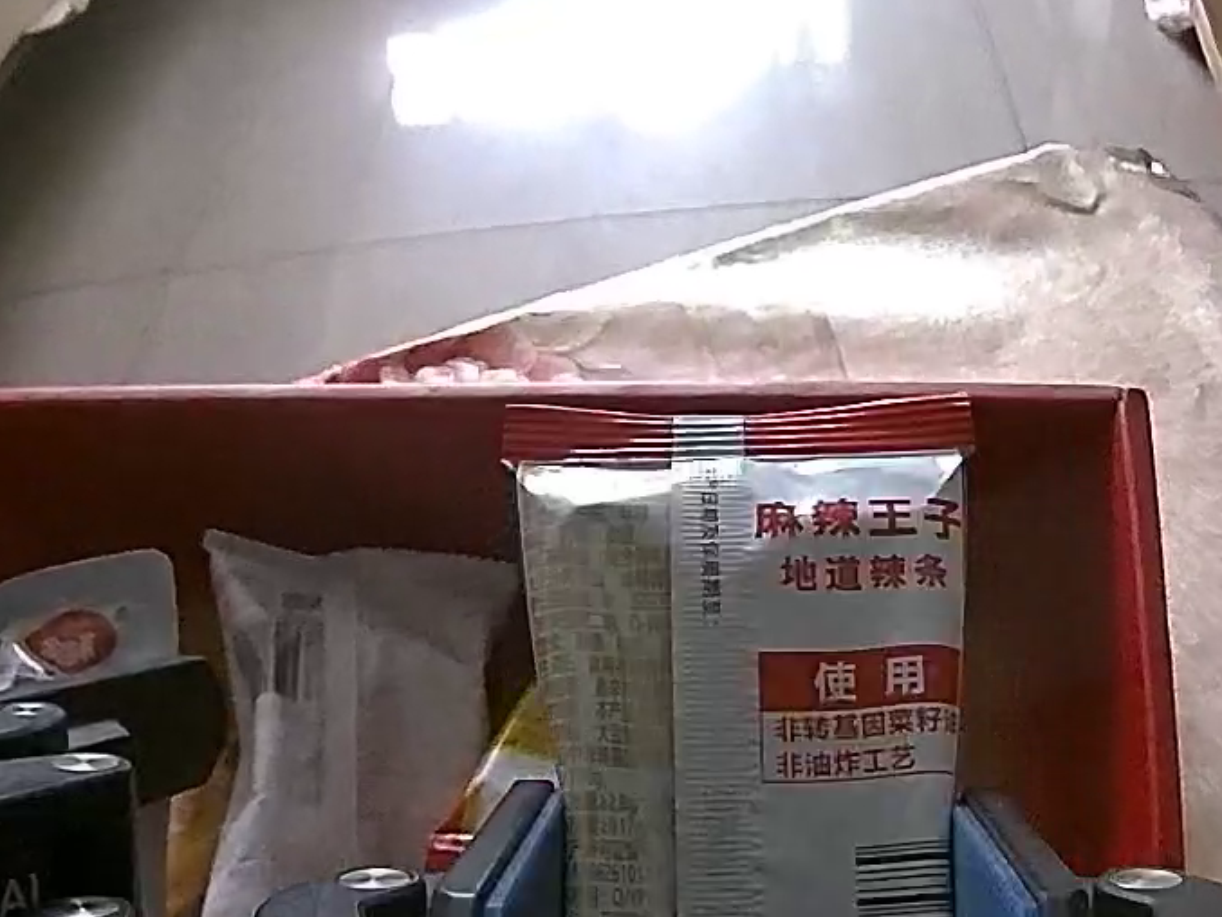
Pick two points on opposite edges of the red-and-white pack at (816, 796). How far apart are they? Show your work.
Real span ≈ 4.0 cm
Edge pixels: (568, 800), (954, 794)
Apparent span = sqrt((954 - 568)^2 + (800 - 794)^2) = 386 px
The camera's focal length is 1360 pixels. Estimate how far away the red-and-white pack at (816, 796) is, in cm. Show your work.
Distance = focal length * real span / apparent span = 1360 * 4.0 / 386 = 14.1 cm
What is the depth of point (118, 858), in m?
0.121
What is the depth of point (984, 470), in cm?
25.9
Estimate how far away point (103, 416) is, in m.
0.274
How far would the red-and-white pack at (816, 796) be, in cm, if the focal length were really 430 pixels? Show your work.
Distance = focal length * real span / apparent span = 430 * 4.0 / 386 = 4.5 cm
